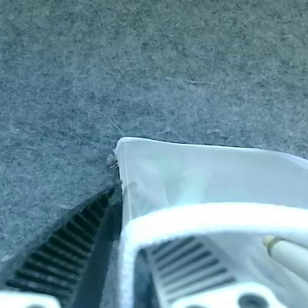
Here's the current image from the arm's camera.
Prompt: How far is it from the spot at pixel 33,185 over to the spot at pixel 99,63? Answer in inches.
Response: Close to 3.6 inches.

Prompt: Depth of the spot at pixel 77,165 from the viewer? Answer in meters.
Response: The depth is 0.232 meters.

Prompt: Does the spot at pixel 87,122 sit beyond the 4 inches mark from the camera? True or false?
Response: True

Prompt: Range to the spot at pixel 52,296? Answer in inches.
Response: That's 3.2 inches.

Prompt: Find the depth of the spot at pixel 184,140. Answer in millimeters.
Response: About 241 millimeters from the camera.

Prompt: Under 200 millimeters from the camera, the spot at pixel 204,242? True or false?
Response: True

